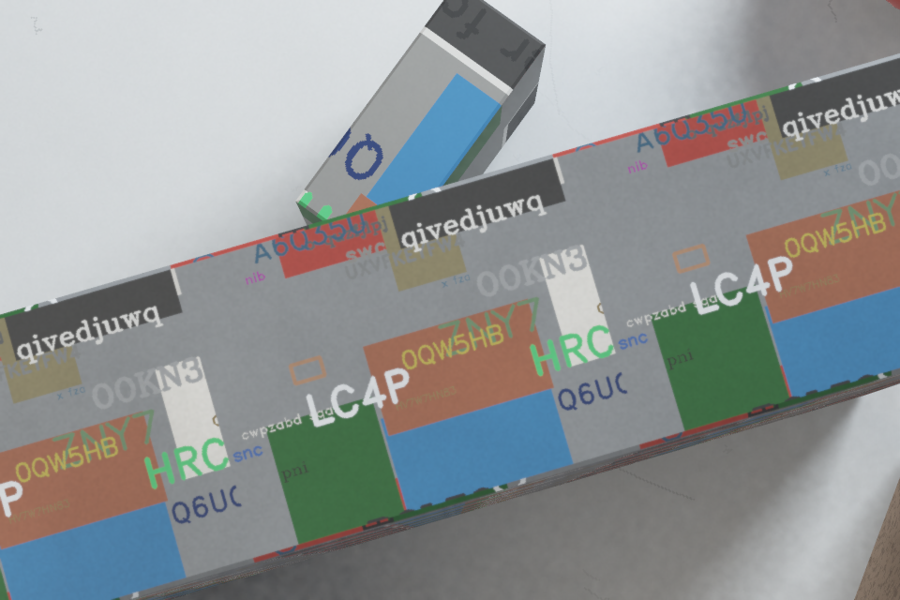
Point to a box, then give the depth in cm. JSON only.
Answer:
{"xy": [433, 112], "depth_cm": 62.5}

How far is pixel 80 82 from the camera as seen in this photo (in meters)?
0.714

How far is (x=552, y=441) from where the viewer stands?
40.3 cm

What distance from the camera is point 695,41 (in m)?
0.715

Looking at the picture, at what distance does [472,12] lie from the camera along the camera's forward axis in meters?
0.628

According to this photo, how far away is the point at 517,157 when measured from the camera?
0.712m

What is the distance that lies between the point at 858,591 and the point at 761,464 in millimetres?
45

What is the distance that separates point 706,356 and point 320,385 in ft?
0.208

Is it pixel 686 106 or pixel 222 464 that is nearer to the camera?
pixel 222 464

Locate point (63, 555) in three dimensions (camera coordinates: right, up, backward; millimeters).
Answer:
(-63, -42, -401)

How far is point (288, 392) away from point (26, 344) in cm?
4.4

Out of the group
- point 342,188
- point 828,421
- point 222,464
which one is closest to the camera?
point 222,464

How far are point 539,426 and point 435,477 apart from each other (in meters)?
0.019

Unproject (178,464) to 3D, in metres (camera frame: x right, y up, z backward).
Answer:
(-0.044, -0.027, -0.402)

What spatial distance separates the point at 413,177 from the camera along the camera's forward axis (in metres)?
0.624

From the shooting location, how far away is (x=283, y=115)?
71.4cm

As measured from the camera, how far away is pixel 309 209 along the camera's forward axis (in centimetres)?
62.3
